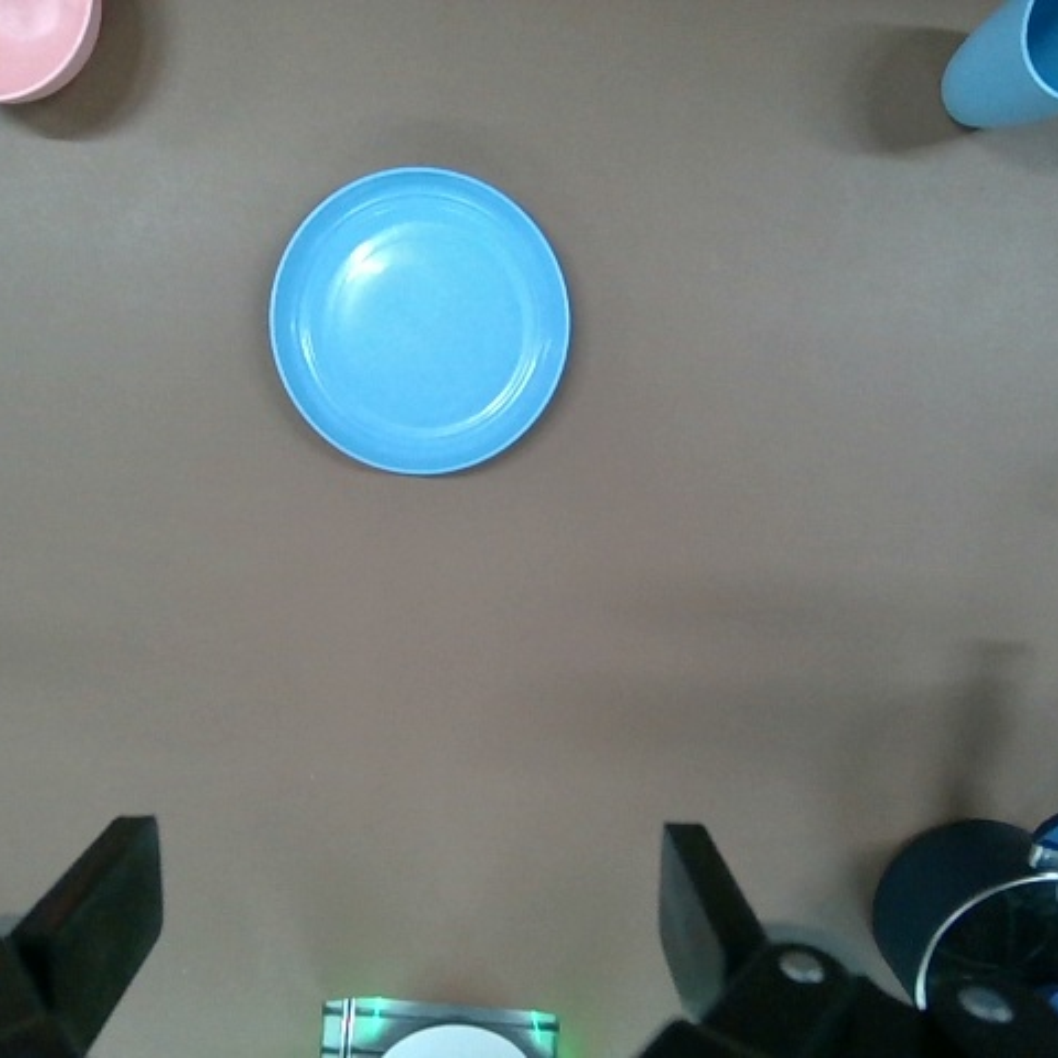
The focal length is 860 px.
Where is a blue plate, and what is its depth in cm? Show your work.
Pixel: (417, 309)
Edges: (420, 168), (420, 472)
Size in pixels = 472 - 168 = 304 px
Real size ≈ 19.9 cm
Distance = focal length * real size / size in pixels = 860 * 19.9 / 304 = 56.3 cm
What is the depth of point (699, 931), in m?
0.122
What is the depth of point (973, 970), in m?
0.609
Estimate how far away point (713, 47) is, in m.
0.552
